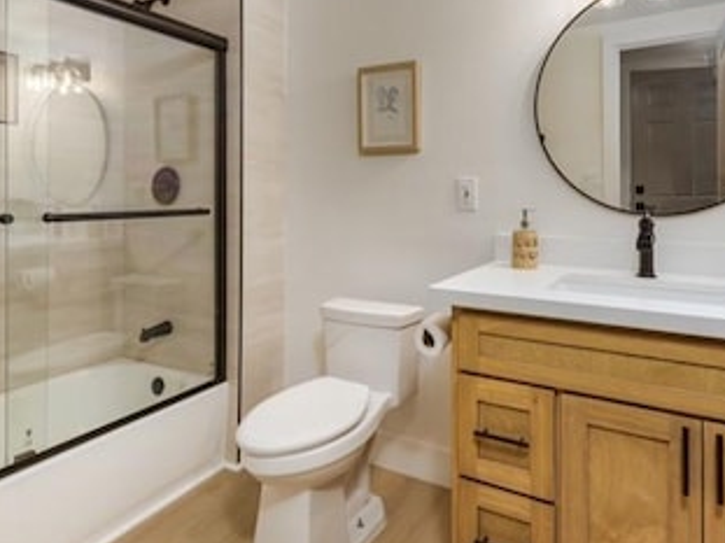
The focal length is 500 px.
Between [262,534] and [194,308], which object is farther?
[194,308]

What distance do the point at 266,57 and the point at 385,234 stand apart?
38.0 inches

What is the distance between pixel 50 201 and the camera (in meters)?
2.07

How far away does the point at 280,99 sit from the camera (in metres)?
2.28

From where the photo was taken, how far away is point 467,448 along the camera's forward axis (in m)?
1.40

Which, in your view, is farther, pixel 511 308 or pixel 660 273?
pixel 660 273

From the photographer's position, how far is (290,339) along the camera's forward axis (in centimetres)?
248

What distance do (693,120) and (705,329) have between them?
79cm

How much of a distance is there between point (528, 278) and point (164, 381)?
155cm

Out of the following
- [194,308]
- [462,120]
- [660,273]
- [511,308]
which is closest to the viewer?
[511,308]

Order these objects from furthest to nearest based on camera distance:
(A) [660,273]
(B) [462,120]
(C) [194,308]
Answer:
(C) [194,308], (B) [462,120], (A) [660,273]

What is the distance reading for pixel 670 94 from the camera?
143 centimetres

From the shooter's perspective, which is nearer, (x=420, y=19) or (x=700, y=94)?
(x=700, y=94)

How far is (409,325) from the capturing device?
187cm

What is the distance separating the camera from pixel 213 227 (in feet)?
7.41

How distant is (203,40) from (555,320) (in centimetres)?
177

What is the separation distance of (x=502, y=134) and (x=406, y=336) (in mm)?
824

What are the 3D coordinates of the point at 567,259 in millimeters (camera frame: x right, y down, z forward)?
(727, -53, 1672)

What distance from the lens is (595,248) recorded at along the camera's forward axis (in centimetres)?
162

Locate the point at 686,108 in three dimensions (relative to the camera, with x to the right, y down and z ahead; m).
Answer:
(1.04, -0.52, 1.41)

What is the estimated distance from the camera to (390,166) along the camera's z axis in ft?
6.67

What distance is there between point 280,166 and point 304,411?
1.16m

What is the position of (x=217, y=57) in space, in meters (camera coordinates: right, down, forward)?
(-0.59, -0.94, 2.12)
